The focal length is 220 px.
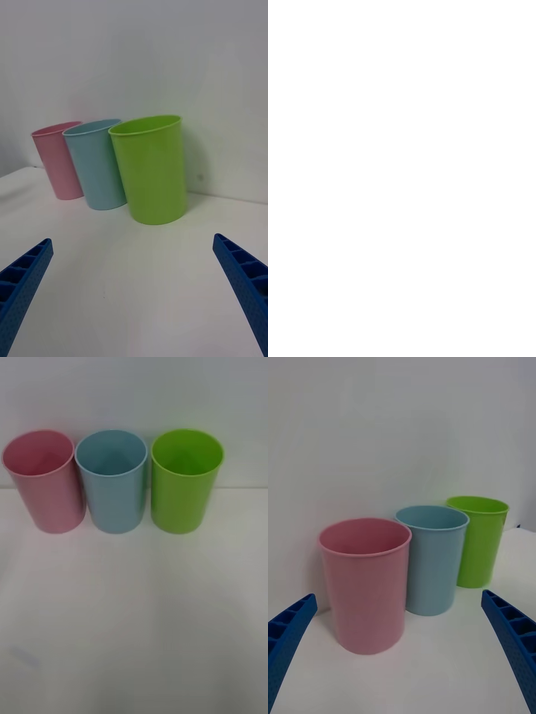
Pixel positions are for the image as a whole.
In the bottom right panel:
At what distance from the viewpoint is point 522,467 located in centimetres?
85.9

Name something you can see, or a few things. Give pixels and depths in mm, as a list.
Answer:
- light blue bin (432, 560): 447 mm
- pink bin (366, 585): 348 mm

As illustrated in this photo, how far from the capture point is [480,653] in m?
0.423

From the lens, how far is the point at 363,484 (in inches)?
18.53

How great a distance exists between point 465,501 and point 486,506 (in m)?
0.064

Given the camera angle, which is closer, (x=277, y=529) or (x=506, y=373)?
(x=277, y=529)

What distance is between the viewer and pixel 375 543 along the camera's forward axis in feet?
1.566

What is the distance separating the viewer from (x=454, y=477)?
2.077 ft

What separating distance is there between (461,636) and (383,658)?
0.550ft

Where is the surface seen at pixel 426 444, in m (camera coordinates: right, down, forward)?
(0.063, -0.225, 0.533)

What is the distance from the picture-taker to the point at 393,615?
0.406m

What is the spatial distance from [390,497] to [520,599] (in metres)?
0.424

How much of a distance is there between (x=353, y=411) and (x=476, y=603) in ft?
1.679

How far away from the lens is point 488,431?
2.153 feet

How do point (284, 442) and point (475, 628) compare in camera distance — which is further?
point (475, 628)

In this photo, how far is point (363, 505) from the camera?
487 millimetres

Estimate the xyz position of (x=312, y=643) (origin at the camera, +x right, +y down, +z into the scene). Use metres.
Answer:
(-0.180, 0.215, 0.441)
